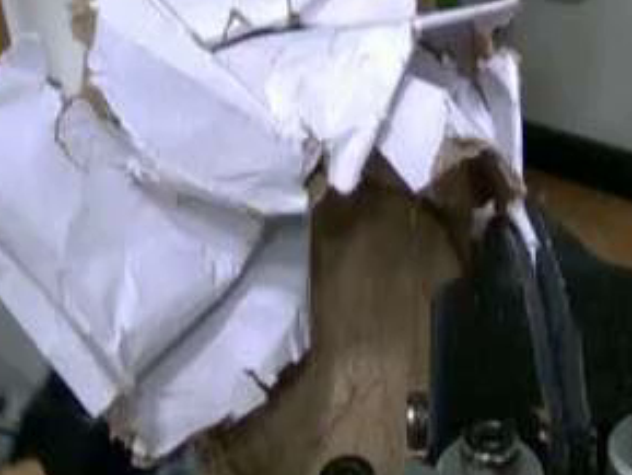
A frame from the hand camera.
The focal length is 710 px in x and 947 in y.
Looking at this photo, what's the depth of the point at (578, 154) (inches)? 42.3 in.
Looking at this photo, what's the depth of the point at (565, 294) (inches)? 4.6 in.
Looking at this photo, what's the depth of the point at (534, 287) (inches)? 4.7 in.
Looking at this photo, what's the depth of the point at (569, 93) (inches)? 42.0 in.
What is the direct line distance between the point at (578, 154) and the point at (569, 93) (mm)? 74 mm.
